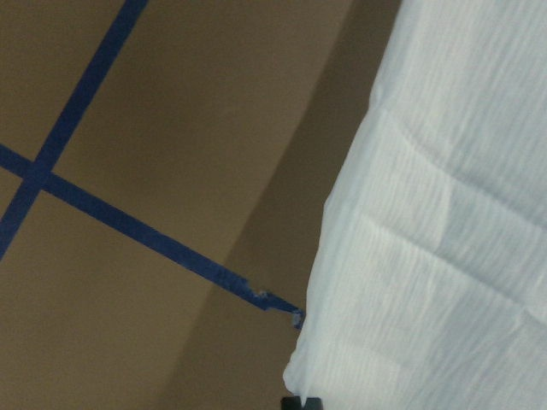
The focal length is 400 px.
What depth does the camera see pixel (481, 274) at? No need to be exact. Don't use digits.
Eight inches.
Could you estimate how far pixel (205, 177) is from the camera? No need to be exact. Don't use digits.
Eight inches.
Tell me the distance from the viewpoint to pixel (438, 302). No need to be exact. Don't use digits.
Eight inches.
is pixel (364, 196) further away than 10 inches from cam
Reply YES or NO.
NO.
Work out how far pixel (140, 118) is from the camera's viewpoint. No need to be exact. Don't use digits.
Eight inches.
